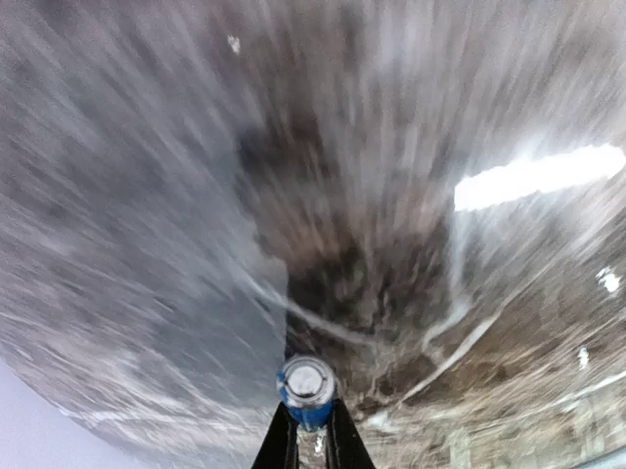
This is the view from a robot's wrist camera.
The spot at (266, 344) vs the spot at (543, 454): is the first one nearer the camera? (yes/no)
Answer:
Yes.
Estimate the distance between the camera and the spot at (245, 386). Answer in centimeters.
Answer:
10.1 centimetres.
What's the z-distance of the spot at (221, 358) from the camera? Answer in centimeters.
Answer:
9.2 centimetres.
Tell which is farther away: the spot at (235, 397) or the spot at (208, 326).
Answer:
The spot at (235, 397).
